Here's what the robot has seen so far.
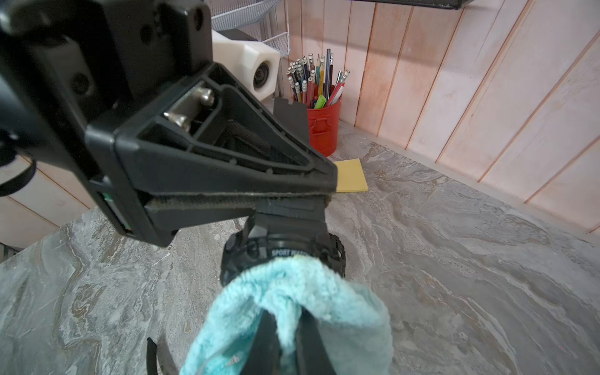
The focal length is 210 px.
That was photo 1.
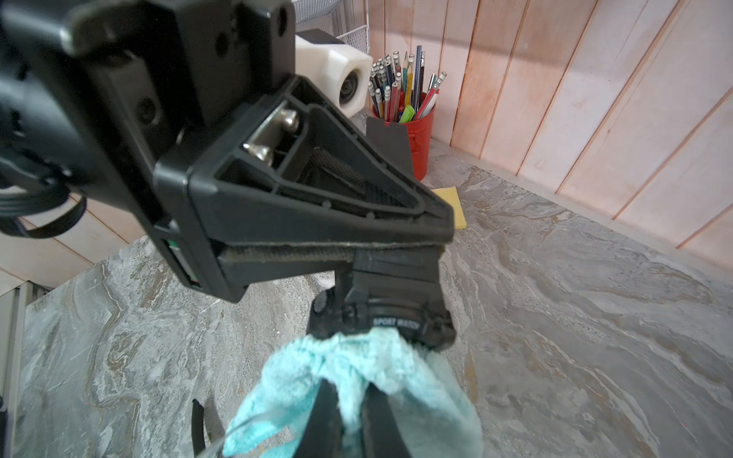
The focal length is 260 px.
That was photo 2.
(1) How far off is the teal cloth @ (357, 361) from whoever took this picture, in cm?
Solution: 7.3 centimeters
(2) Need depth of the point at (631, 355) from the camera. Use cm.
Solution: 25.9 centimeters
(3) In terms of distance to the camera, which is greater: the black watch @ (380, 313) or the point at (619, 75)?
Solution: the point at (619, 75)
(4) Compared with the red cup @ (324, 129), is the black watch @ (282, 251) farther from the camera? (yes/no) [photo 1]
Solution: no
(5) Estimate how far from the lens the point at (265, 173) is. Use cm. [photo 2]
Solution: 7.6 centimeters
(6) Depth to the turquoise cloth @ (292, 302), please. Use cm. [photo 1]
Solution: 7.2 centimeters
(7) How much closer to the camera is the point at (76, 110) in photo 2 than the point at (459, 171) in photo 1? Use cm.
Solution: 36.5 centimeters
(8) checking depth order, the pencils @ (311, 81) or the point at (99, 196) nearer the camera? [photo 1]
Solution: the point at (99, 196)
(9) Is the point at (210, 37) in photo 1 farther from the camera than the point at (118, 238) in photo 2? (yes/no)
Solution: no
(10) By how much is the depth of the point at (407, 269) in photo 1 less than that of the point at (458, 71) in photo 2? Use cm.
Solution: 15.1 centimeters
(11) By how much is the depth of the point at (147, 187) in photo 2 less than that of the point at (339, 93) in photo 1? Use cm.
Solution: 31.9 centimeters
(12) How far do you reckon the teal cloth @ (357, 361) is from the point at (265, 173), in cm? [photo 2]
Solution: 5.7 centimeters
